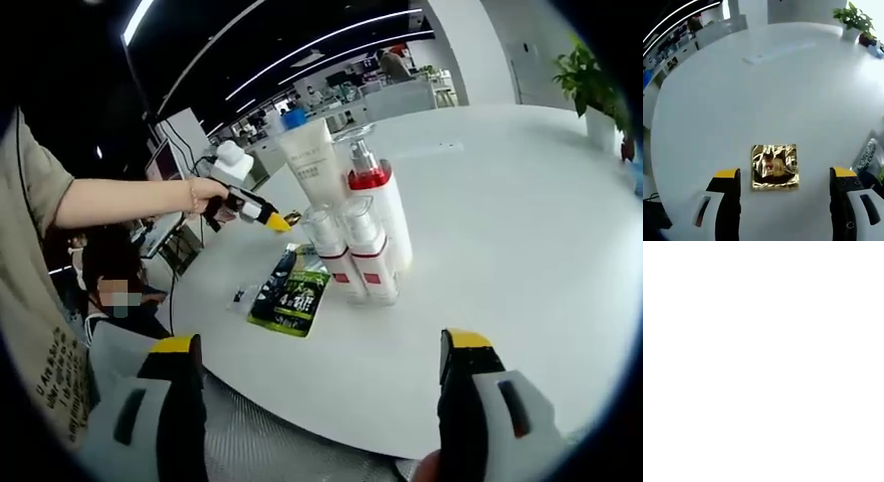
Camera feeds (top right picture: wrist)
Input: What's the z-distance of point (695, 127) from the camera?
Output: The camera is 18.5 cm from point (695, 127).
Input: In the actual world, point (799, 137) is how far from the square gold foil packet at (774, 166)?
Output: Looks like 5.6 cm.
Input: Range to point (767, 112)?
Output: Somewhere near 17.4 cm.
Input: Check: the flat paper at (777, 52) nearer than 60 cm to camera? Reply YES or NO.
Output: YES
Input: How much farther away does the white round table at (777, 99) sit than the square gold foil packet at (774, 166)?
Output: 5.4 cm farther.
